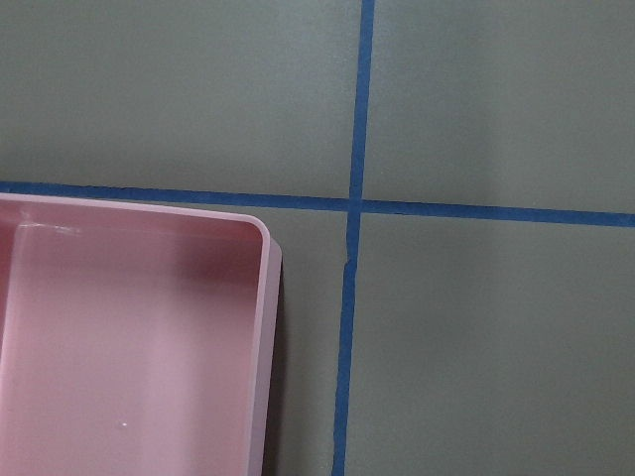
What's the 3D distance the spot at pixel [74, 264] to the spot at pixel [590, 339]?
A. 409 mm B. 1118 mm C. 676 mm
A
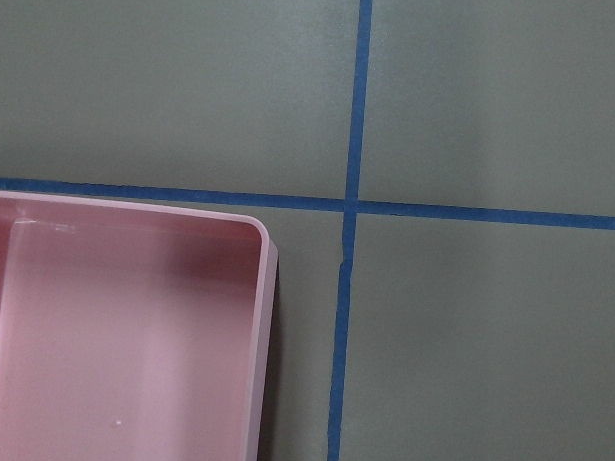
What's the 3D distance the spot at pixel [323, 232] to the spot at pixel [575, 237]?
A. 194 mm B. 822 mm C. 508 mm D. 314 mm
A
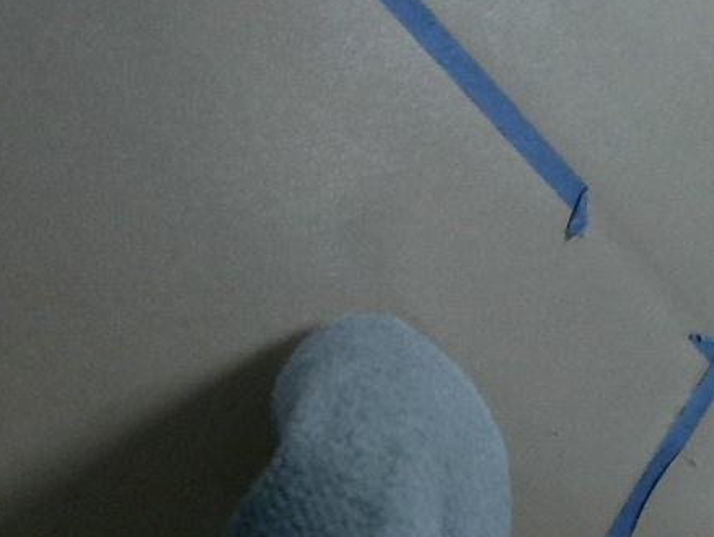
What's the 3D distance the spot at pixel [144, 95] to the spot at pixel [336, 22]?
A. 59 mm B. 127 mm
A
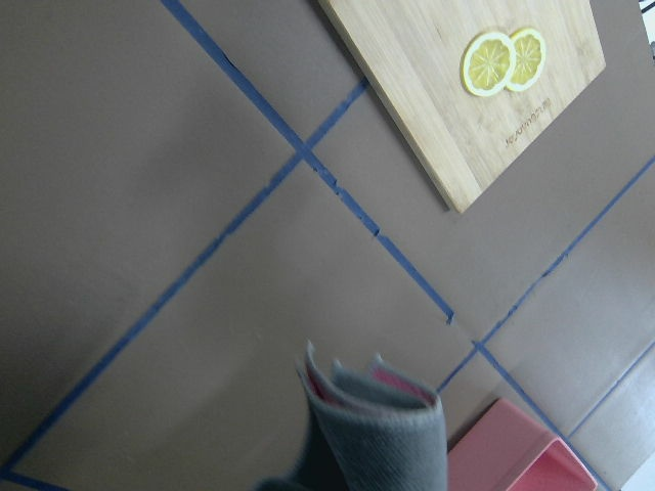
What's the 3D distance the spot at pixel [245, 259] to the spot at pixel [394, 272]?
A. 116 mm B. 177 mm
B
